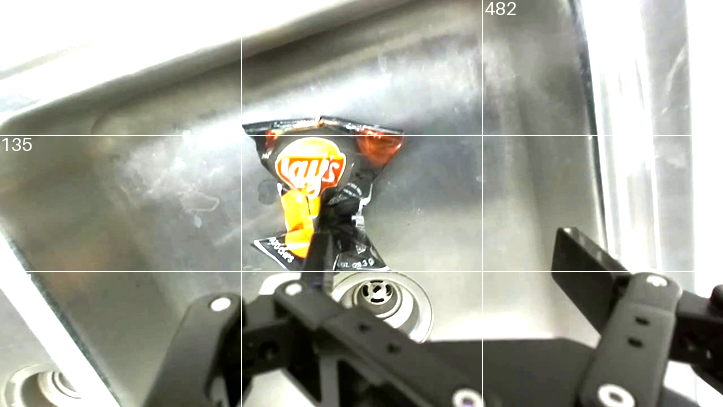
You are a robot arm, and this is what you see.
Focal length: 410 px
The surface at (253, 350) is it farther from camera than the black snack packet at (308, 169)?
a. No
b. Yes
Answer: a.
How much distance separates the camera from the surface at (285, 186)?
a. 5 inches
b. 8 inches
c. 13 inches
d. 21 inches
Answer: c.
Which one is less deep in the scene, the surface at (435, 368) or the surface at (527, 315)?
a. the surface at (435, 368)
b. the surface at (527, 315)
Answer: a.
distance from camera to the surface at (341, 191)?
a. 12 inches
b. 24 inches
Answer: a.
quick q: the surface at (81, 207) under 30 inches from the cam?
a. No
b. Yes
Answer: b.
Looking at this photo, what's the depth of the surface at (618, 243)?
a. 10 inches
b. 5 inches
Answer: a.
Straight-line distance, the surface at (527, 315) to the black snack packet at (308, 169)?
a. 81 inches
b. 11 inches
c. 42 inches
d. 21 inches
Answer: b.
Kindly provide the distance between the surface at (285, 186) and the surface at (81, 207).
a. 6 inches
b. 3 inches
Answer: a.
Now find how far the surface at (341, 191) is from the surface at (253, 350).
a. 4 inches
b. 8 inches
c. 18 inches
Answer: b.
